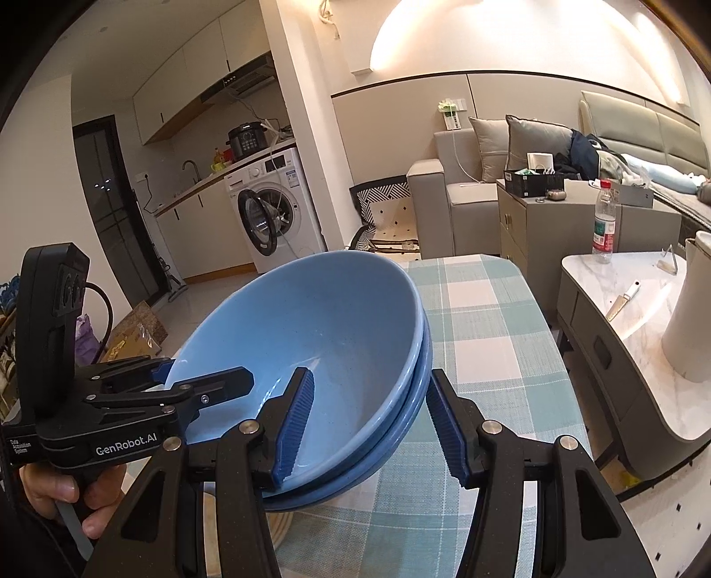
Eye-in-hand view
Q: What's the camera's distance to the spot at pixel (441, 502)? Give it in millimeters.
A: 182 millimeters
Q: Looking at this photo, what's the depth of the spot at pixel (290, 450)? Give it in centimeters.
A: 8.1 centimeters
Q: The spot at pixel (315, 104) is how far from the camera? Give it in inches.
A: 55.1 inches
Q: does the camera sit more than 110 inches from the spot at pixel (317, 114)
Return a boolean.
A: false
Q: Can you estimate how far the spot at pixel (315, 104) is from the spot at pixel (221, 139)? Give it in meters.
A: 1.193 meters
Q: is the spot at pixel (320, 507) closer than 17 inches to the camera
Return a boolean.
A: true
